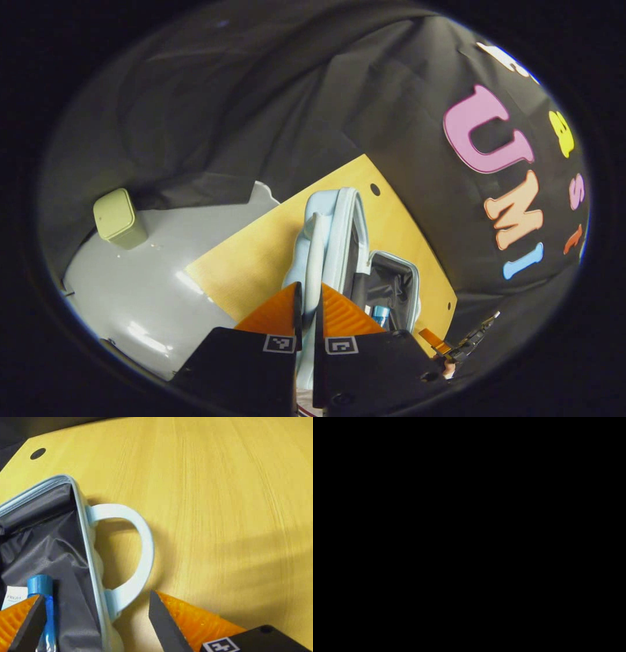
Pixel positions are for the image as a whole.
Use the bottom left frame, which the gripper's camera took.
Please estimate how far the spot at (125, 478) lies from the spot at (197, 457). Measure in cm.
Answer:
15.4 cm
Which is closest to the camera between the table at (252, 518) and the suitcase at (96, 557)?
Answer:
The suitcase is in front.
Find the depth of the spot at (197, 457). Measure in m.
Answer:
I'd say 0.394 m.
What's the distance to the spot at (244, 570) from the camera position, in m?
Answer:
About 0.273 m.
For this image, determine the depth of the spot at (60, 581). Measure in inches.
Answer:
Depth: 10.5 in.
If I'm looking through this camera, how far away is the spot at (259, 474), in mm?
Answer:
It's roughly 350 mm from the lens.
